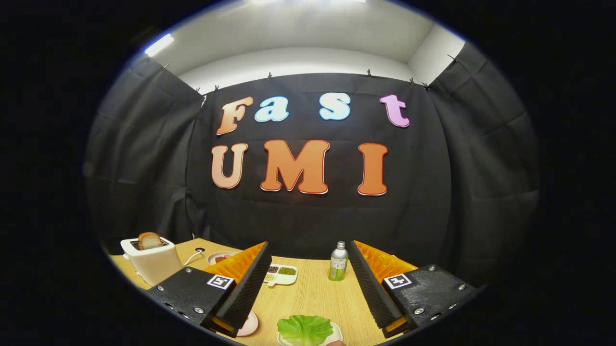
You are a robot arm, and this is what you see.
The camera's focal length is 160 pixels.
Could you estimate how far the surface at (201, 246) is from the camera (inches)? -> About 24.9 in.
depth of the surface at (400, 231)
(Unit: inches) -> It's about 29.2 in away.
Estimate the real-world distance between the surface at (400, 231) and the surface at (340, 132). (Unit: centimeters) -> Roughly 72.7 cm in a straight line.
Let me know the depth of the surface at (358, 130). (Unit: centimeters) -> I'd estimate 83.7 cm.
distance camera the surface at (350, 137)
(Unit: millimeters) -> Approximately 836 mm.
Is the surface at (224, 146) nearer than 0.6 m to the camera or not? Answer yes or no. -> no
